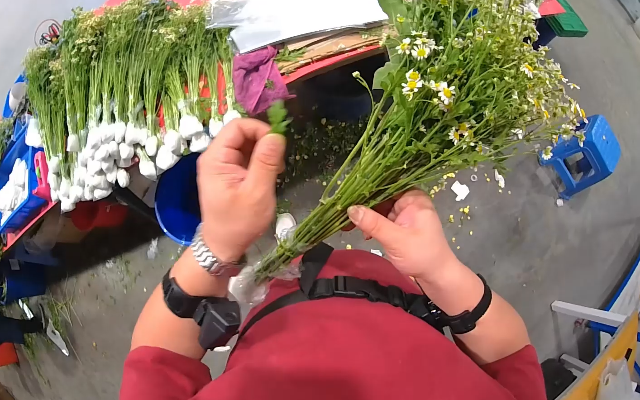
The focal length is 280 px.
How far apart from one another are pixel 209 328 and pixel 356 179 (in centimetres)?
21.3

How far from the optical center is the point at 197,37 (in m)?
0.72

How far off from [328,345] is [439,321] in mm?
156

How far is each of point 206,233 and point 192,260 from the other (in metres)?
0.04

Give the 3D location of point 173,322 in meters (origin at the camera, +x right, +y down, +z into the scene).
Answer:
(-0.158, 0.134, 0.252)

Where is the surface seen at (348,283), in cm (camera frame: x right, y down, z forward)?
(3.6, 10.4, 34.0)

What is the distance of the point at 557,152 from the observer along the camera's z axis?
1421 millimetres

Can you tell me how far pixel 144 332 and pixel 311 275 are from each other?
9.00 inches

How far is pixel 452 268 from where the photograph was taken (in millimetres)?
272

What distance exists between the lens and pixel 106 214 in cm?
137.5

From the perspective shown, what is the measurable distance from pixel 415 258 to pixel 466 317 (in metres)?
0.12

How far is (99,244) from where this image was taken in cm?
150.5

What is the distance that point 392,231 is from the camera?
10.71 inches

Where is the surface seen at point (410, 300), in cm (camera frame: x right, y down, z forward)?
(12.3, 13.7, 34.9)

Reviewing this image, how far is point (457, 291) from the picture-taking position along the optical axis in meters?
0.27

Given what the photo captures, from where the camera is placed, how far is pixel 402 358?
242 millimetres

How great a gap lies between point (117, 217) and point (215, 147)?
1677 millimetres

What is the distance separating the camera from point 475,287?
0.910ft
